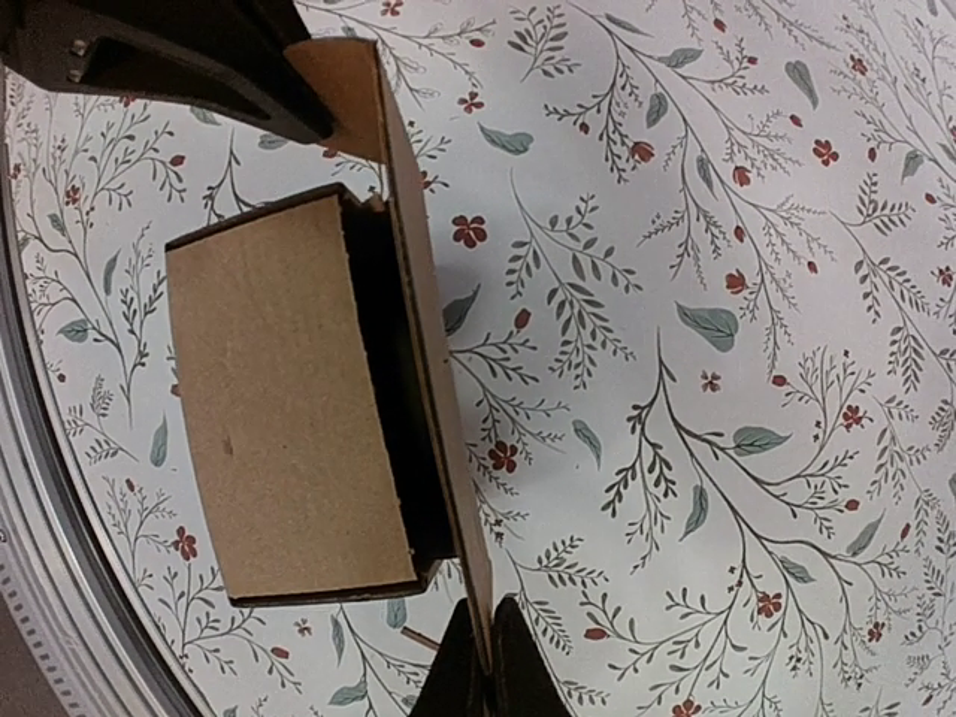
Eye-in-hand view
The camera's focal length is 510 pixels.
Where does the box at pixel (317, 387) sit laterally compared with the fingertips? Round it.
4 centimeters left.

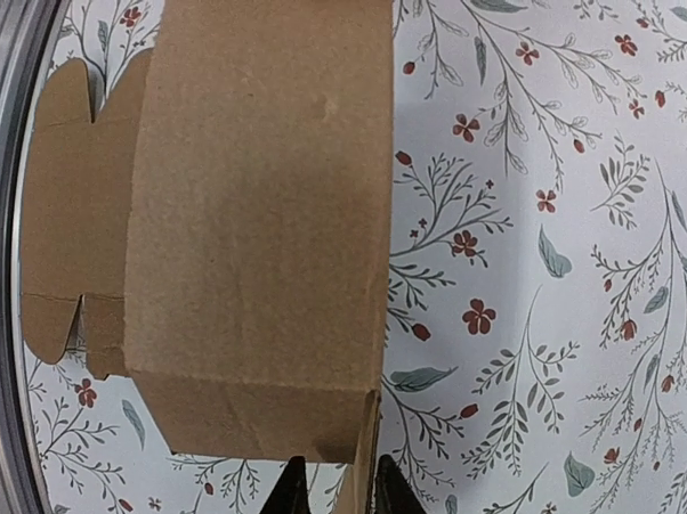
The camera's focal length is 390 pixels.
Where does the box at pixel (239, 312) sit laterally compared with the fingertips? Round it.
2 centimeters left.

